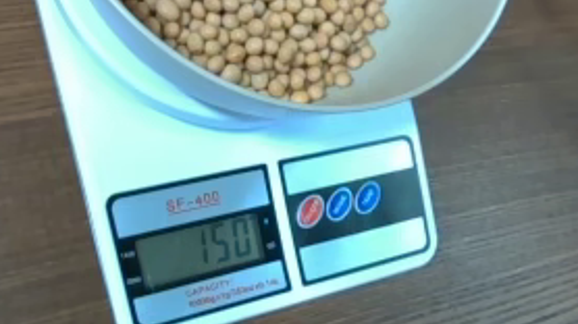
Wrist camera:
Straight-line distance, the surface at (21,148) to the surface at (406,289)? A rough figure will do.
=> 7 in
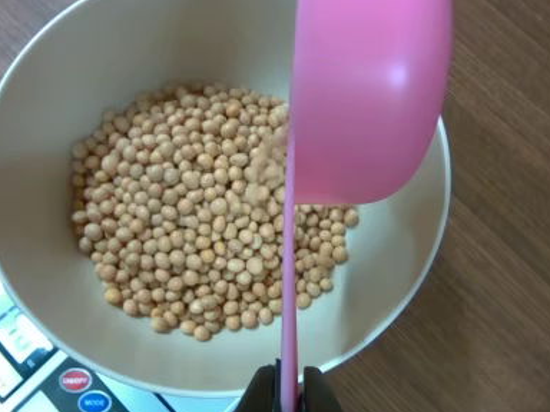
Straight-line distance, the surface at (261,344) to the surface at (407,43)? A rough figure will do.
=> 5 in
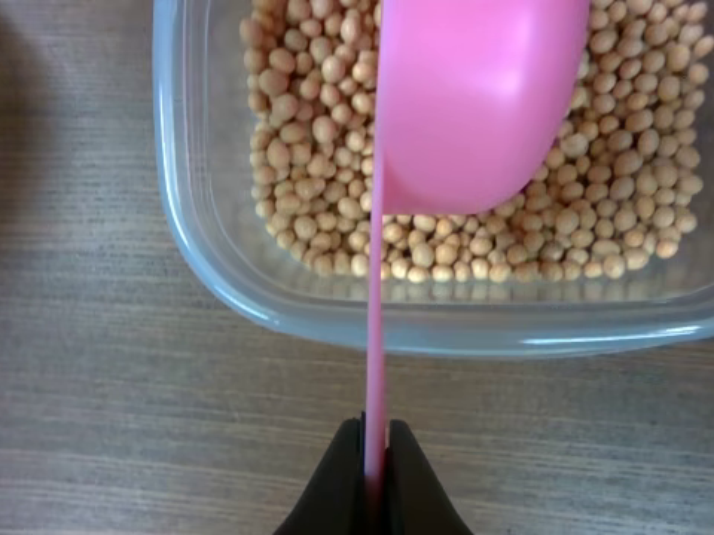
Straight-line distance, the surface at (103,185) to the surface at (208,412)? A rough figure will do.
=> 4 in
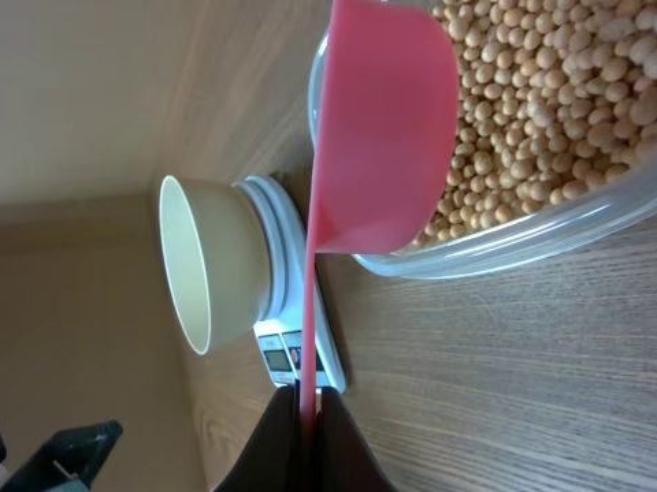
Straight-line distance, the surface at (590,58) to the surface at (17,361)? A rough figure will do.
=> 48 in
